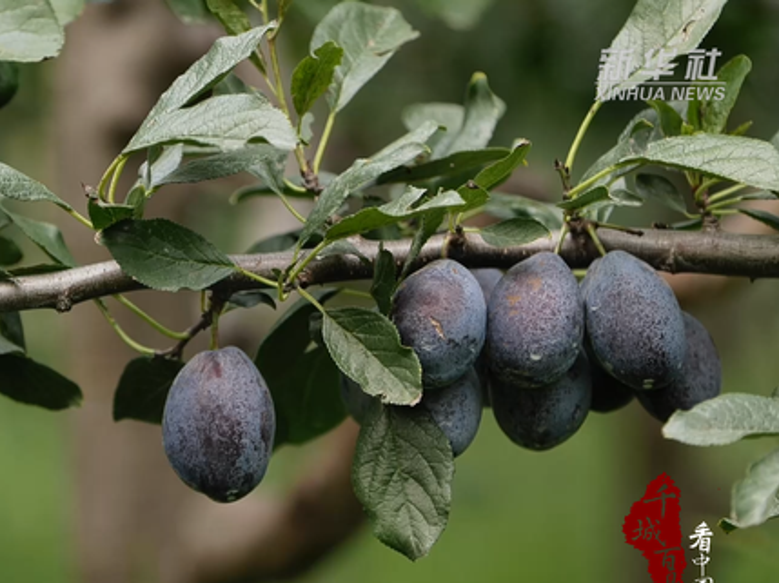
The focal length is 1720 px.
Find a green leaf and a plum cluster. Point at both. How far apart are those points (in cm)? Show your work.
Green leaf: at (218, 124), depth ≈ 47.2 cm
Plum cluster: at (552, 345), depth ≈ 50.5 cm
Offset across the image ≈ 11.5 cm
Depth offset = 50.5 − 47.2 = 3.3 cm
Distance = √(offset across the image² + depth offset²) = √(11.5² + 3.3²) = 12.0 cm
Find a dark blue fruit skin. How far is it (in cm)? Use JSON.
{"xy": [218, 424], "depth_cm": 50.1}
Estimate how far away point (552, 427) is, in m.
0.535
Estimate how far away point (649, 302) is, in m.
0.511
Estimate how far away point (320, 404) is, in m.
0.627
